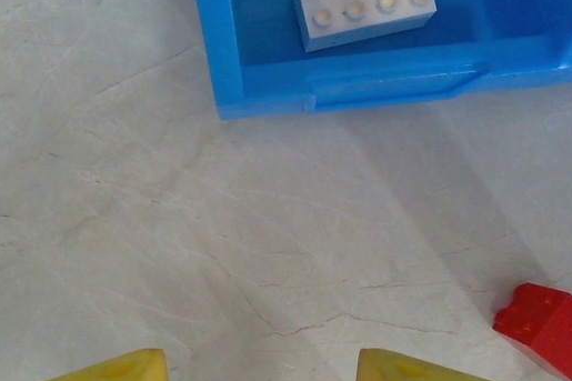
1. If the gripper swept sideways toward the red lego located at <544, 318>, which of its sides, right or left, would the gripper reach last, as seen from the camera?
Right
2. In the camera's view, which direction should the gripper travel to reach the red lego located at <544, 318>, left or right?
Right
